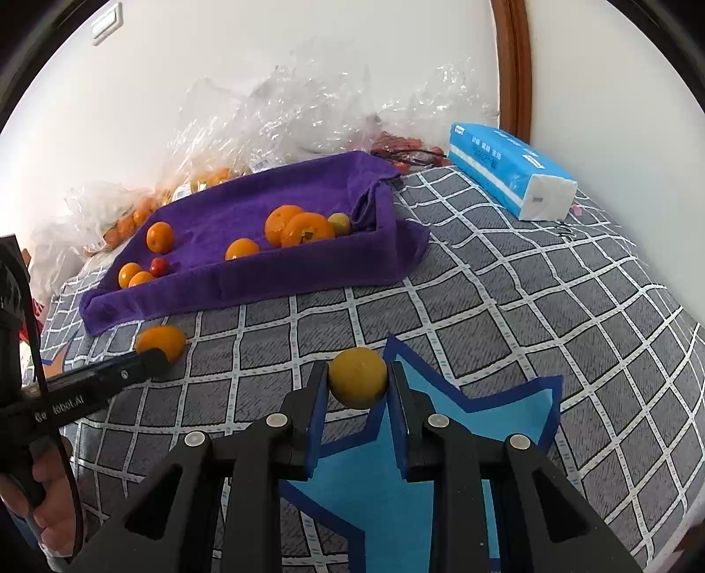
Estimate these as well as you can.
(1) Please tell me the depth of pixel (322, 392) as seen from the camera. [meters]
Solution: approximately 0.100 meters
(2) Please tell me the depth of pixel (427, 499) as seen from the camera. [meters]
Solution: approximately 0.094 meters
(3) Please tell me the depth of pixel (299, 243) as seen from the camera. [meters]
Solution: approximately 0.184 meters
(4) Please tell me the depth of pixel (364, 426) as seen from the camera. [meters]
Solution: approximately 0.126 meters
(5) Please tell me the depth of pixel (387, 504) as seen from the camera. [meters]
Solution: approximately 0.095 meters
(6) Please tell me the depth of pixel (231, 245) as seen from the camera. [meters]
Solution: approximately 0.209 meters
